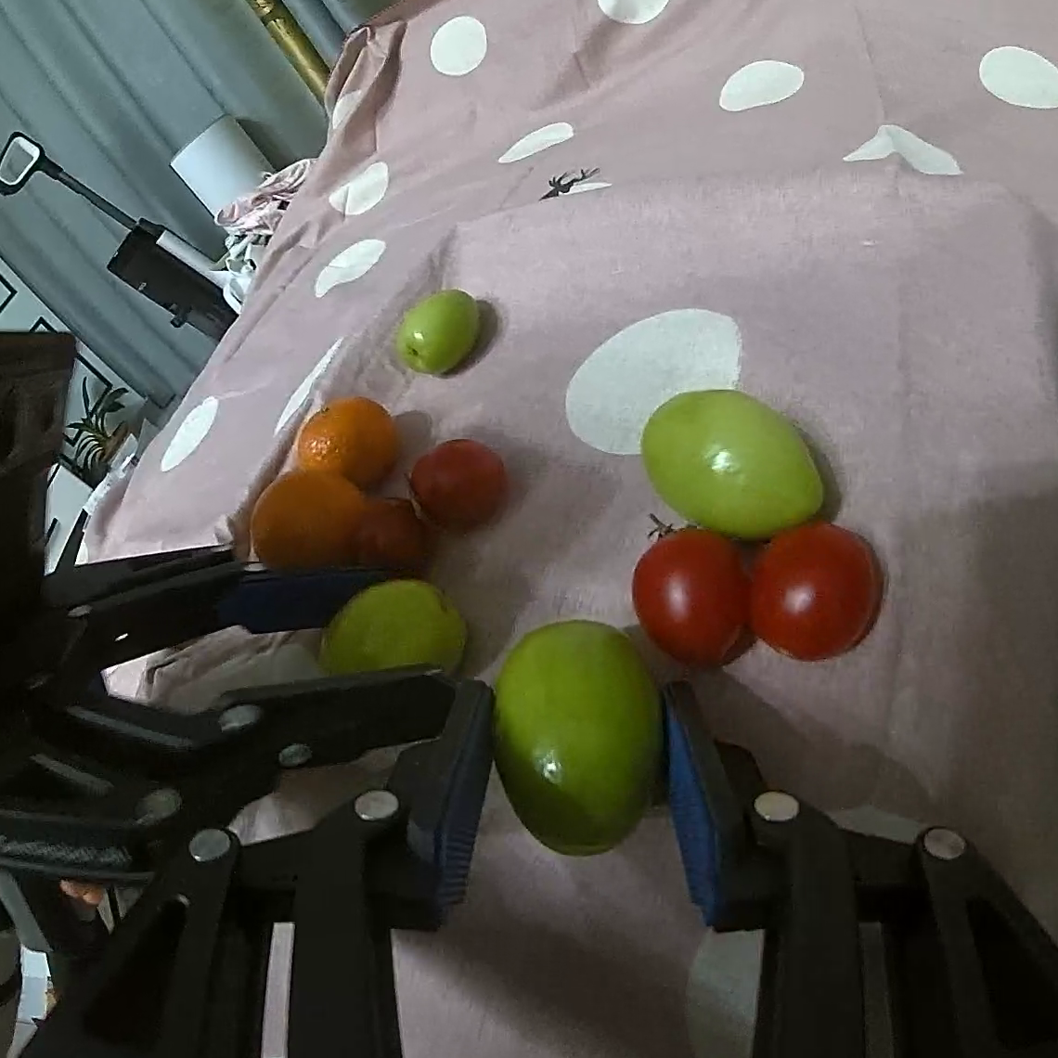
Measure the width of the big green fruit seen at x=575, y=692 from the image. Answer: About 3.1 cm
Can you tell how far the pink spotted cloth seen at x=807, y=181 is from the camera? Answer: About 17.7 cm
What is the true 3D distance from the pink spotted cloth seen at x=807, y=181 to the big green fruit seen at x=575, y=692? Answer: About 20.9 cm
